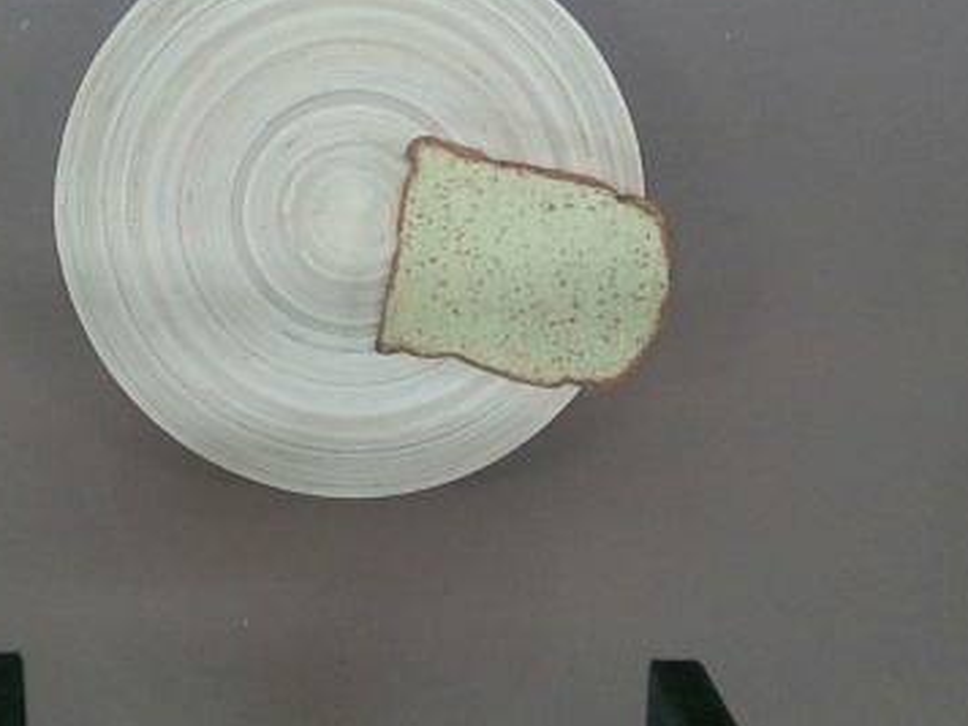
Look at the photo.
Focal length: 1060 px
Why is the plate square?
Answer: The plate isn't square; it is round.
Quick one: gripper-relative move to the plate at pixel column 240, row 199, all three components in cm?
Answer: left 8.0; up 7.0; forward 40.5
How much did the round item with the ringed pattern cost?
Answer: I can't tell its price from a photo.
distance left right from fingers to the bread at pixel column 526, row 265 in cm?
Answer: right 7.0
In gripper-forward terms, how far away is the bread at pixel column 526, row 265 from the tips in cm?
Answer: 37.8
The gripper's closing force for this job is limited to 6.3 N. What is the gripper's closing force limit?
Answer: 6.3 N
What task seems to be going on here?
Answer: It looks like a gripper is placing a slice of bread on a plate or picking it up from one.
